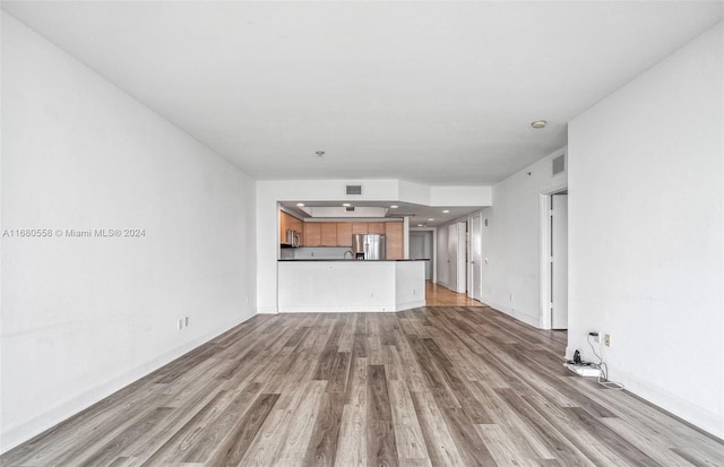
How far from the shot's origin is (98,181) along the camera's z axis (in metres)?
2.86

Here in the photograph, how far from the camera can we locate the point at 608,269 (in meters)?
3.26

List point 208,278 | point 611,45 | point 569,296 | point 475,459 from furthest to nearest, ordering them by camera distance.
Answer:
point 208,278 > point 569,296 > point 611,45 > point 475,459

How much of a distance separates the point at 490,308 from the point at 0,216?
7.25 m

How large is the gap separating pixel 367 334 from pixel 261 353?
1596 mm

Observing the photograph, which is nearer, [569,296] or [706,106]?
[706,106]

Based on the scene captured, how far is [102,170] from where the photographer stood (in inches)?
114

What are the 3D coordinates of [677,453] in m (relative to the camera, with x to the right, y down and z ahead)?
(1.82, 1.27, 2.08)

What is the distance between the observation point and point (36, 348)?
2.28 metres

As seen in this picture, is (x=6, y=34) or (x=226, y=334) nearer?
(x=6, y=34)

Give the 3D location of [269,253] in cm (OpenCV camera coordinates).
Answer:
(-177, 39, 691)

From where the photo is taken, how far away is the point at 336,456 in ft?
6.75

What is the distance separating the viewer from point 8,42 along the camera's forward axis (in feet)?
7.00

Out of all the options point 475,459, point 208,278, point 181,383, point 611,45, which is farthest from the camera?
point 208,278

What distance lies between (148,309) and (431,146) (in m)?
3.74

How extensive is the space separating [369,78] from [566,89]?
1.72m

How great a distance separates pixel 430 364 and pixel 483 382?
25.4 inches

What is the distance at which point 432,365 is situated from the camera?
3.69 metres

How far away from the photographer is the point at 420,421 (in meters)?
2.47

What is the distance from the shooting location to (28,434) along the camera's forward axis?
222 centimetres

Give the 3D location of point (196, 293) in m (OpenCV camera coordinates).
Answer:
(-2.01, 0.73, 4.37)

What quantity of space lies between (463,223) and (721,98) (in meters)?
7.60

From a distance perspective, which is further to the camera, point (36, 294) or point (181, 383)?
point (181, 383)
